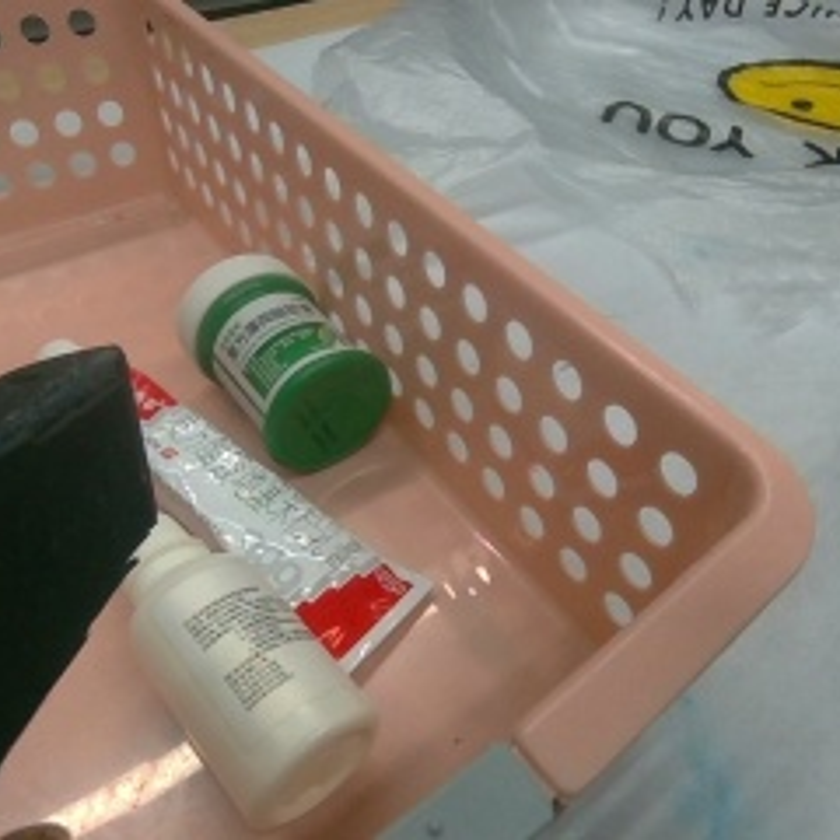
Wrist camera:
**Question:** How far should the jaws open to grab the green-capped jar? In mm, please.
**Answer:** 34

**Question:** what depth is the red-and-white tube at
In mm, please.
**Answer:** 192

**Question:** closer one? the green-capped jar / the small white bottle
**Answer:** small white bottle

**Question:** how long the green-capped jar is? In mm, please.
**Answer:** 65

